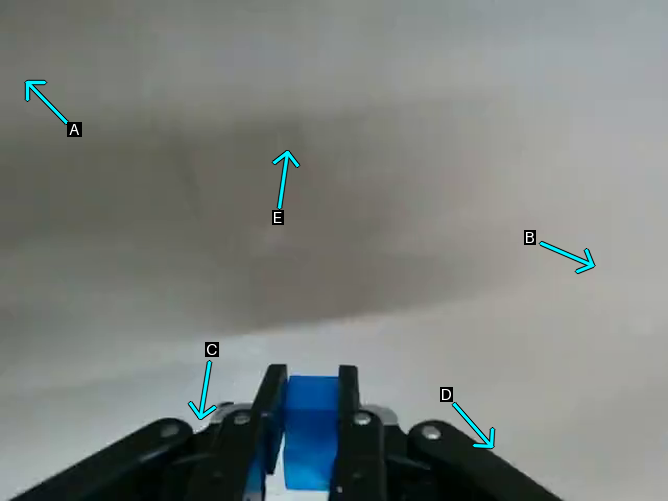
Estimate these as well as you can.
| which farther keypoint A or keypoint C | keypoint C |
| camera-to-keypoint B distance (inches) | 8.7 |
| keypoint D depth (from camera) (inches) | 10.2 |
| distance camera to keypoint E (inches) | 7.3 |
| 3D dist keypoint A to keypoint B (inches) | 11.2 |
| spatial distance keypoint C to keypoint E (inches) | 6.2 |
